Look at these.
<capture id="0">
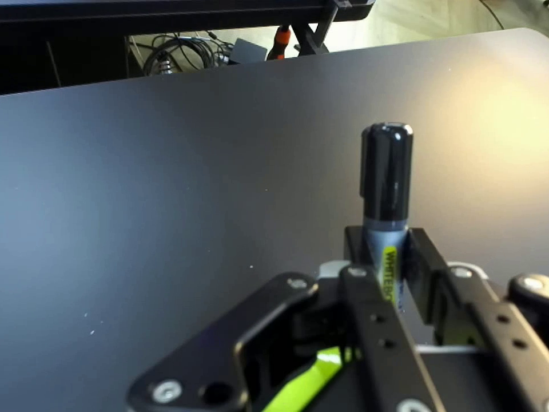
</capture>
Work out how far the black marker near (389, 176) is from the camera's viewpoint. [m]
0.152 m

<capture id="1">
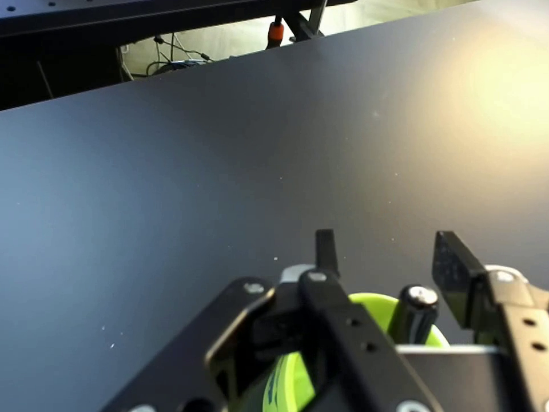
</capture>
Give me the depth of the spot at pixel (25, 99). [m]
0.449 m

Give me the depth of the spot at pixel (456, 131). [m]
0.416 m

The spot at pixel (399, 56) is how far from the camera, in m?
0.466 m

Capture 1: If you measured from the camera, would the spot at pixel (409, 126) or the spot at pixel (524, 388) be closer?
the spot at pixel (524, 388)

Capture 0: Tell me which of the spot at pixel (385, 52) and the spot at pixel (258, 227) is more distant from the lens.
the spot at pixel (385, 52)

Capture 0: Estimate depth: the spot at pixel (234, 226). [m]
0.354 m

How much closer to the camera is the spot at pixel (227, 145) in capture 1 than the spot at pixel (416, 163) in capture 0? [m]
0.078 m

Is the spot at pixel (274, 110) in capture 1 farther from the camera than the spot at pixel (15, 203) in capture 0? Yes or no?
yes

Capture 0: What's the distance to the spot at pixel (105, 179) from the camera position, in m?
0.346 m

